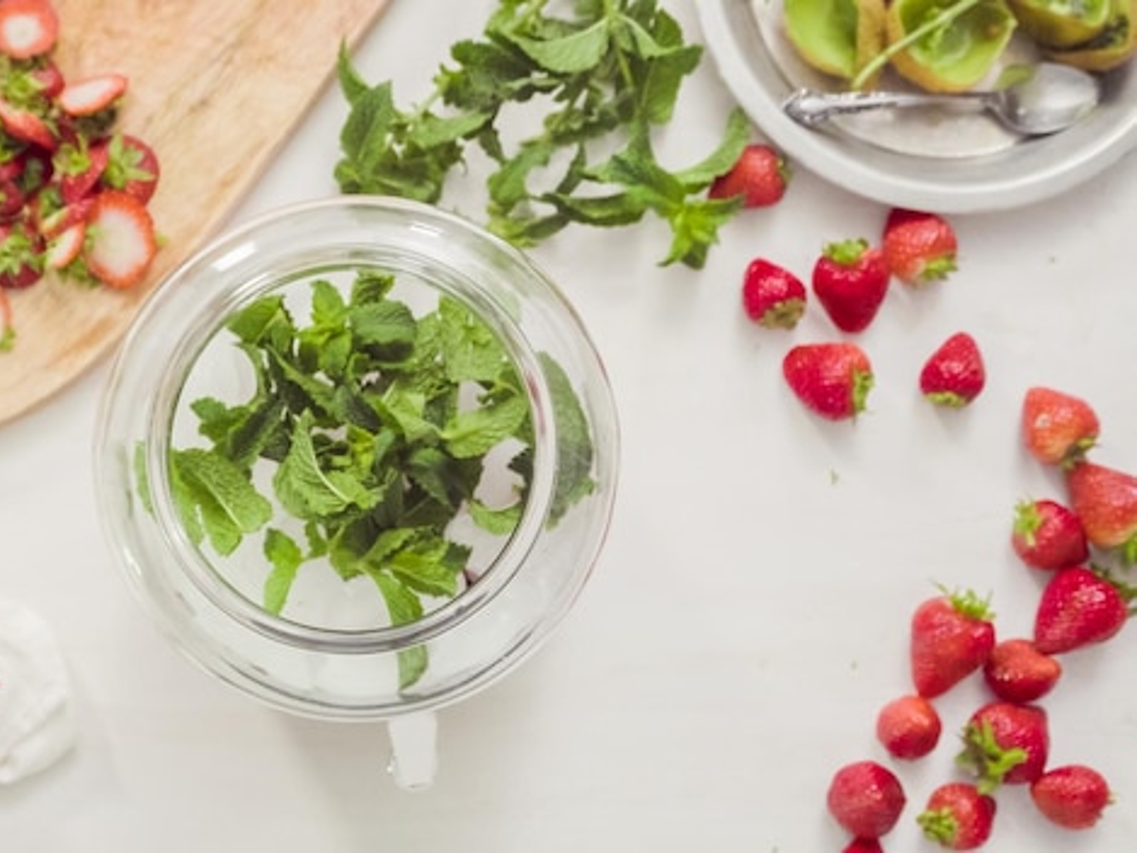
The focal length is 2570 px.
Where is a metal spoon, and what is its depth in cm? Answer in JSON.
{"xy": [1009, 102], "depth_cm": 116.8}
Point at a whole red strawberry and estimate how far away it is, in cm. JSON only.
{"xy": [949, 640], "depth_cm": 116.6}
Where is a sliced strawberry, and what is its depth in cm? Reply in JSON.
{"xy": [120, 238], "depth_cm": 114.3}
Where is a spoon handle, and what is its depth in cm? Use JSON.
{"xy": [864, 102], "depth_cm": 115.8}
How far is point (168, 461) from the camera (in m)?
1.048
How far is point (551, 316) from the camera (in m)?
1.072
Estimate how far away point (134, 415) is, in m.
1.068
